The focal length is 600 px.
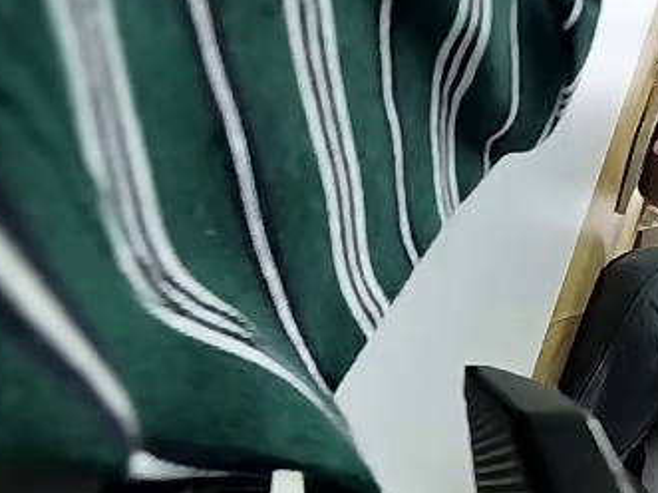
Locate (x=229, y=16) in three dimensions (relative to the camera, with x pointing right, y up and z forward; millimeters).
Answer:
(-12, 28, 83)

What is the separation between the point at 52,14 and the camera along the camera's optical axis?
0.068m

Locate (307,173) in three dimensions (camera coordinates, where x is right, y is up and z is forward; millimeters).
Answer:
(-3, 11, 97)

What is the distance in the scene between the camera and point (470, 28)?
0.402 feet

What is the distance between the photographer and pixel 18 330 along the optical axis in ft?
0.217

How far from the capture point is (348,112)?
10.5cm

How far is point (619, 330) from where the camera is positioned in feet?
2.526

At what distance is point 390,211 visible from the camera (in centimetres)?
12.5

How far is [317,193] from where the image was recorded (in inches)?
3.95

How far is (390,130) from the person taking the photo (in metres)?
0.118

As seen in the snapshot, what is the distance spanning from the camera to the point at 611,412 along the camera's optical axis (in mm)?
753

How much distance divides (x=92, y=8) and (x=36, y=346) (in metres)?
0.036

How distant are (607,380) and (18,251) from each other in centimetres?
81.7

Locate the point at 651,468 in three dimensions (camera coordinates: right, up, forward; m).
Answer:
(0.469, -0.319, 0.808)

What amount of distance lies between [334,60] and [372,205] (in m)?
0.028

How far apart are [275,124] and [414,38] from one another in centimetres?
3.9

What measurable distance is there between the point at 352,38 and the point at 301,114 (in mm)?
17
